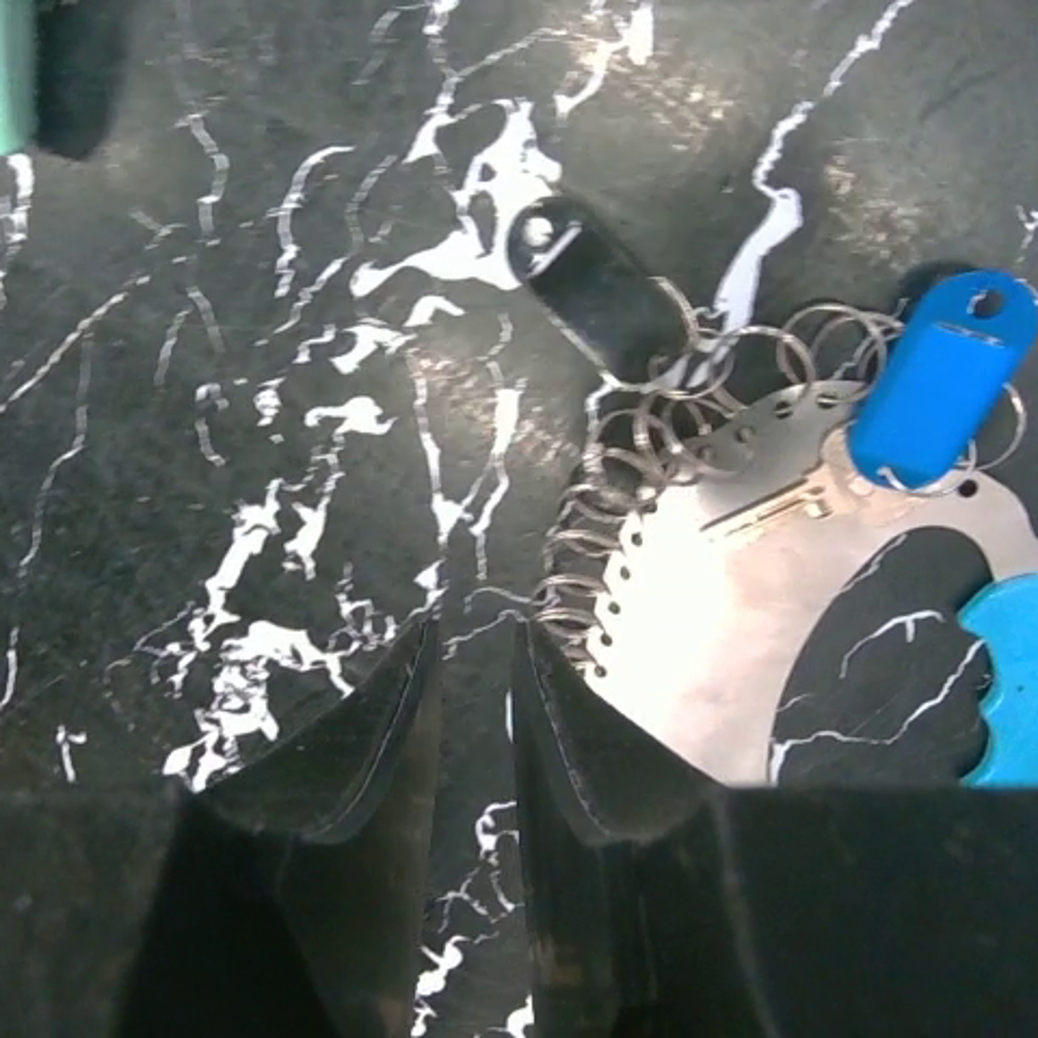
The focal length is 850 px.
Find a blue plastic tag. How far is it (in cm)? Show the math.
Pixel: (969, 334)
Edges: (879, 484), (1005, 274)
Apparent size = sqrt((1005 - 879)**2 + (484 - 274)**2) = 245 px
Real size ~ 4.8 cm
Depth = focal length * real size / apparent size = 850 * 4.8 / 245 = 16.7 cm
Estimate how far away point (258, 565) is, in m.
0.25
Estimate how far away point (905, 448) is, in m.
0.18
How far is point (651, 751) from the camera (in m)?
0.09
